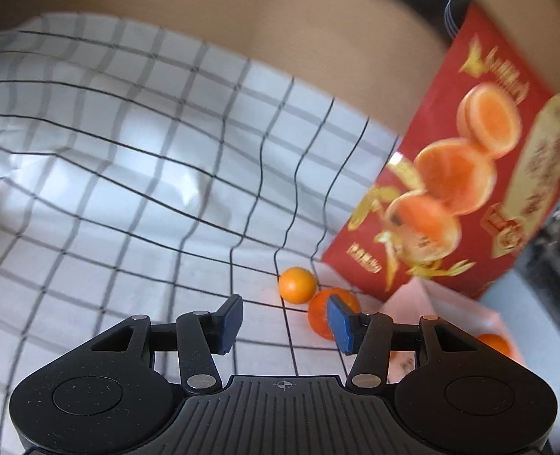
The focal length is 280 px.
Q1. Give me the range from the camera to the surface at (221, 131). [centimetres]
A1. 25 centimetres.

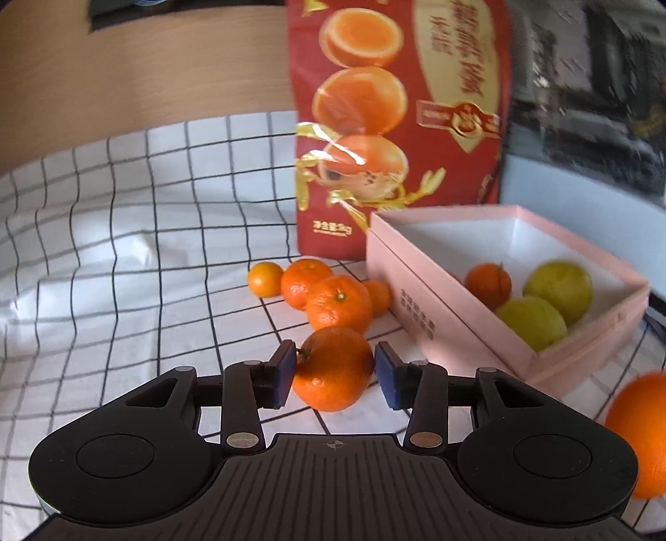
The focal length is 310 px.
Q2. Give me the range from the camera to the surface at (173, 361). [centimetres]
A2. 20 centimetres.

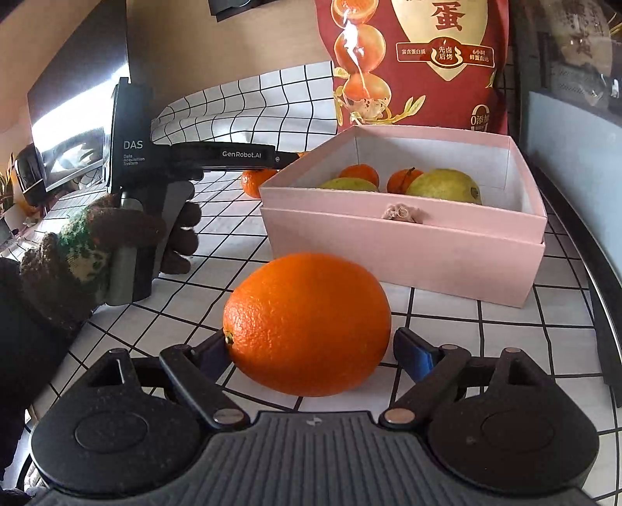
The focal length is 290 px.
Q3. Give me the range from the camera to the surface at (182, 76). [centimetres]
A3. 50 centimetres.

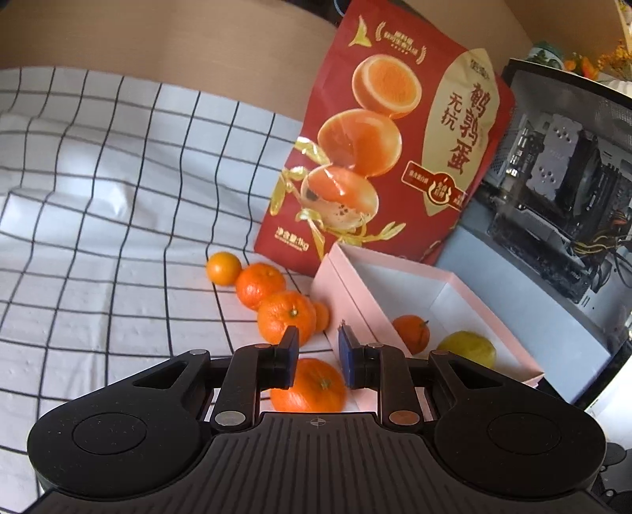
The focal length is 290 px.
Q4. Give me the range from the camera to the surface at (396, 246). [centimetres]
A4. 35 centimetres.

